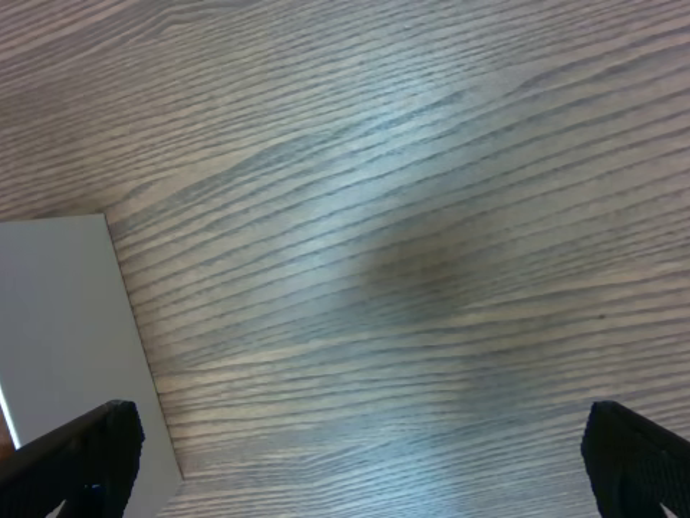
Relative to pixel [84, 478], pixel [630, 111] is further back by 6.5 inches.
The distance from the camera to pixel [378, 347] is 11.1 inches.
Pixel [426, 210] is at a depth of 10.5 inches.
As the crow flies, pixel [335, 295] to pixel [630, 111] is 7.5 inches.
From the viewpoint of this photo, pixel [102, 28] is 10.8 inches away.
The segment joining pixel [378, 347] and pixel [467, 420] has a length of 2.8 inches.
